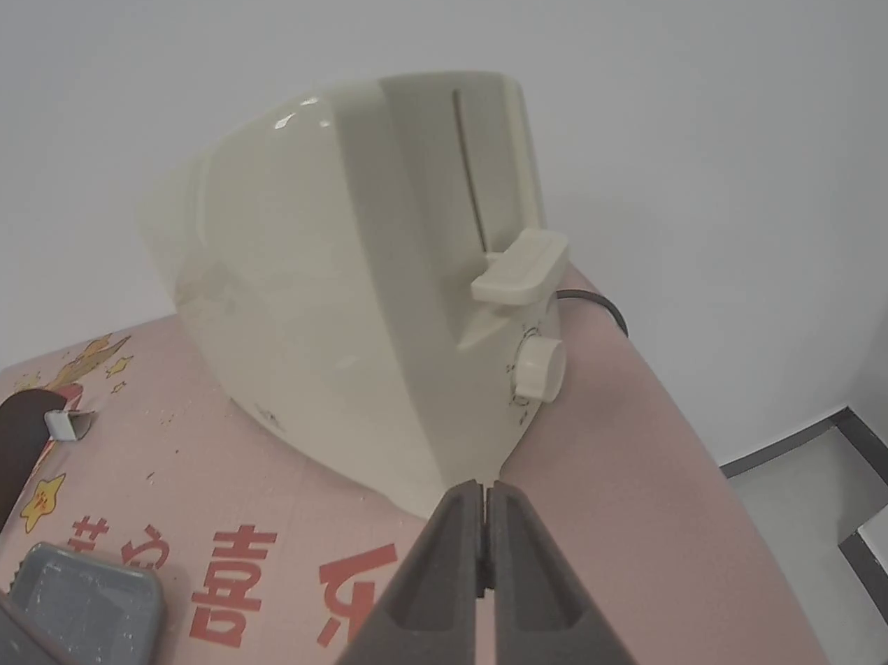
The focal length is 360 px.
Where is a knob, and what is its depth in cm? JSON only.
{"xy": [538, 375], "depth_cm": 14.8}
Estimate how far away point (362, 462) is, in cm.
13.5
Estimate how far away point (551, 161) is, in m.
0.367
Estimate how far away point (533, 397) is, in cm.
15.2
